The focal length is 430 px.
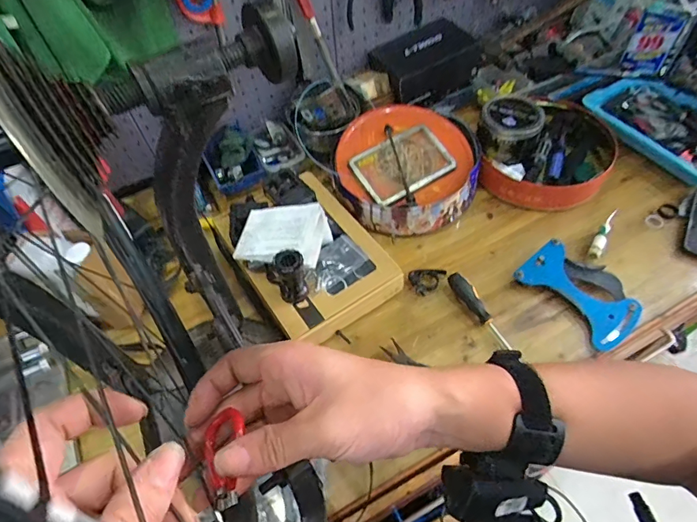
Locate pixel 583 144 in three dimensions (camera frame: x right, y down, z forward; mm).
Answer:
(515, -257, 952)

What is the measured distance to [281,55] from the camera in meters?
0.312

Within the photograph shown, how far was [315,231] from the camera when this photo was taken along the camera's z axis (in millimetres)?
710

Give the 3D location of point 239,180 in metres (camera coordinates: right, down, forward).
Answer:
(-0.232, -0.171, 0.920)

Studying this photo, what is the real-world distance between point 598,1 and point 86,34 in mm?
1098

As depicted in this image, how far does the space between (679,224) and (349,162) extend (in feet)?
2.176

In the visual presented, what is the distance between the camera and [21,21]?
620 mm

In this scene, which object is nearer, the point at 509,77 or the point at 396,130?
the point at 396,130

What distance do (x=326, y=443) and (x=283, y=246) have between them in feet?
1.630

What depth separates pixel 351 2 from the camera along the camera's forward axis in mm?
880

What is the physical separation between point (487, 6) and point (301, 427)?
3.642 ft

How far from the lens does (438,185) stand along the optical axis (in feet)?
2.813

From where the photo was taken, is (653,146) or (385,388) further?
(653,146)

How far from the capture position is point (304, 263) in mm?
701

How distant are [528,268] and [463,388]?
57.7 centimetres

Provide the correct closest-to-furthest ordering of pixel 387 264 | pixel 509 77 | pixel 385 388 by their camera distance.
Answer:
pixel 385 388 → pixel 387 264 → pixel 509 77

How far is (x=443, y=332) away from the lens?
74.3 centimetres

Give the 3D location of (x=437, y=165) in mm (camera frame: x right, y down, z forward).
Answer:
(177, -191, 862)

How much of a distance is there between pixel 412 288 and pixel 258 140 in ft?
1.633

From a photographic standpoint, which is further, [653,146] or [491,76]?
[491,76]

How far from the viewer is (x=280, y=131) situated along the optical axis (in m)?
0.983

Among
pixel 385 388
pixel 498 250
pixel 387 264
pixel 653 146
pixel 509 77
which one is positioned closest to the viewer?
pixel 385 388

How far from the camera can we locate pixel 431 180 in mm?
840
